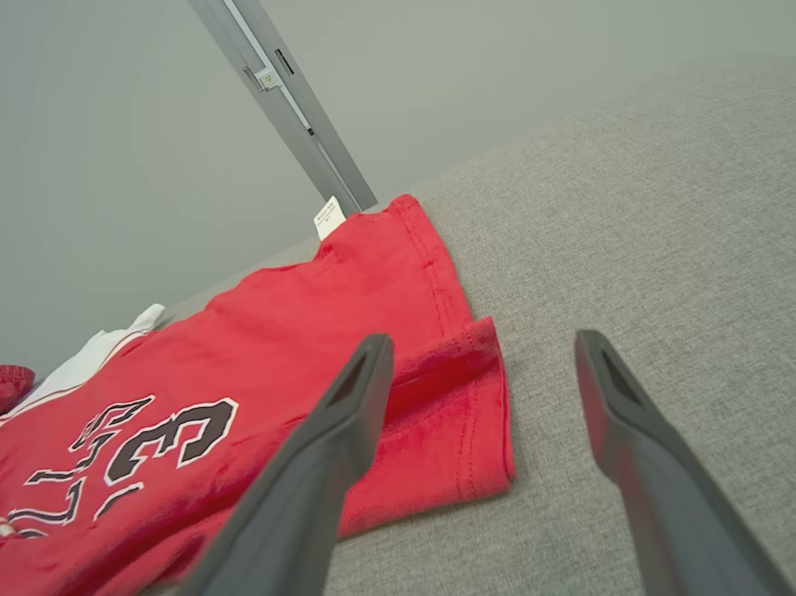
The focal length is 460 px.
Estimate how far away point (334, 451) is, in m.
0.075
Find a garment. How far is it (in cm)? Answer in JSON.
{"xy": [115, 480], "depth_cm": 24.3}
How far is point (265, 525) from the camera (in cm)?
6.1
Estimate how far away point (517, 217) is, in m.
0.296
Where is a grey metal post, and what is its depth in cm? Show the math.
Position in the image: (246, 41)
Opposite edges: (257, 103), (301, 73)
Size in the image = √((301 - 257)² + (103 - 73)²) = 53 px
Real size ≈ 7.6 cm
Depth = focal length · real size / size in the image = 460 · 7.6 / 53 = 66.0 cm
